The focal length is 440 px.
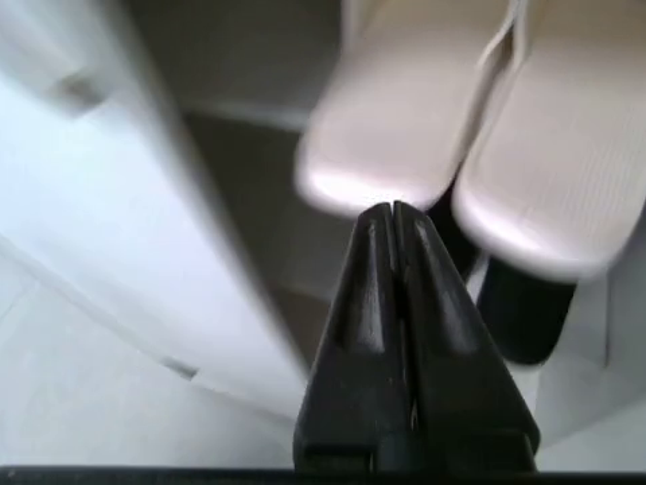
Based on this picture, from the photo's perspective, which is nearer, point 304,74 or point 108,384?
point 304,74

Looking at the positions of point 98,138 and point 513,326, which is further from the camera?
point 513,326

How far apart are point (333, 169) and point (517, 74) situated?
0.11 m

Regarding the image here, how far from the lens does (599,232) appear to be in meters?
0.17

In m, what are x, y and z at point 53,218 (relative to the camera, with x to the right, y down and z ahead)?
(-0.194, -0.017, 0.339)

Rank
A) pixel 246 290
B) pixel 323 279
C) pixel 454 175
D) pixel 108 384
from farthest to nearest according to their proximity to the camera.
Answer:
pixel 108 384 > pixel 323 279 > pixel 246 290 > pixel 454 175

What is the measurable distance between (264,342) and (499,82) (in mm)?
309

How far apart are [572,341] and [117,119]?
0.41 m

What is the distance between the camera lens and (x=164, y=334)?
0.55 m

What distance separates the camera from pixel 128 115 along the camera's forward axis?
198mm

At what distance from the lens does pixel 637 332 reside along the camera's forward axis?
1.106 ft

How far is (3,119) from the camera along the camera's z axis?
241mm

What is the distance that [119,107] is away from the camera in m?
0.20

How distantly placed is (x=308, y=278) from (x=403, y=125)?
278mm

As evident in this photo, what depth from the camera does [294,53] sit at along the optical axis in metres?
0.26

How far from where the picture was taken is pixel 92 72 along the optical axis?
18.1cm

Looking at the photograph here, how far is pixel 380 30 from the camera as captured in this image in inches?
9.36

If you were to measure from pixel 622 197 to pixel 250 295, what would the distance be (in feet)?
0.82

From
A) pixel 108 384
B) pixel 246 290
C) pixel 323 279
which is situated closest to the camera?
pixel 246 290

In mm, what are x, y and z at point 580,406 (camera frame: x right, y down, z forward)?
(260, 165, 426)

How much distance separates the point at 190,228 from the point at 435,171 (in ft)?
0.49

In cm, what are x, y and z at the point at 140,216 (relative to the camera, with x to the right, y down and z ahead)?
(-10.9, -1.6, 27.9)

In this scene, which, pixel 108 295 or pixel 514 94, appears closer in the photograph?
pixel 514 94
